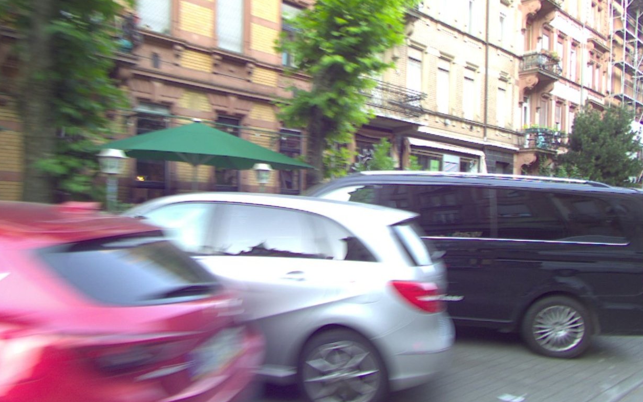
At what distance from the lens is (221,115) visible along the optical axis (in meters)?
14.3

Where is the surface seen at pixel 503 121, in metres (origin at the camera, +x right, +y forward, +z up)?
(8.55, 26.25, 3.64)

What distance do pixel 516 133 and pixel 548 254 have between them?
22.4 m

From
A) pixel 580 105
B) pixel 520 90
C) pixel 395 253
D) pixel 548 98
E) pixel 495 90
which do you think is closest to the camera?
pixel 395 253

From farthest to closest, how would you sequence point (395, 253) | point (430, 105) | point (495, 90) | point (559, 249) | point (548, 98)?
point (548, 98) → point (495, 90) → point (430, 105) → point (559, 249) → point (395, 253)

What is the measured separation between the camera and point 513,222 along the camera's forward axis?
596 cm

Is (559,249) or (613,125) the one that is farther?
(613,125)

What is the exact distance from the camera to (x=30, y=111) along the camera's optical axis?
786cm

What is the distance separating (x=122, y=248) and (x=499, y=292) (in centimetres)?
456

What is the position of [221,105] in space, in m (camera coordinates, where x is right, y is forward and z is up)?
(-2.77, 14.14, 2.53)

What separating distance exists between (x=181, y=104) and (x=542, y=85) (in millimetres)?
21585

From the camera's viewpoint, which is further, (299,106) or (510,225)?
(299,106)

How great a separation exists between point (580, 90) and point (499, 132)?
10.6 meters

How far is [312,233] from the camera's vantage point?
153 inches

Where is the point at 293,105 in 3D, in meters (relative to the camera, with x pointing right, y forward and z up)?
(-0.64, 11.50, 2.02)

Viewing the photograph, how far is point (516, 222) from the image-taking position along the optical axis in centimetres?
593

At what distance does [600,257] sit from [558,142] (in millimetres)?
26842

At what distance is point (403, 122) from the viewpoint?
18.9m

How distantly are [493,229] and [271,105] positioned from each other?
34.8 ft

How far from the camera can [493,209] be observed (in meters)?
5.97

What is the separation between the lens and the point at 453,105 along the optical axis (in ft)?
75.4

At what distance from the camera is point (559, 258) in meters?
5.84

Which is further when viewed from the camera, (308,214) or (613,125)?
(613,125)
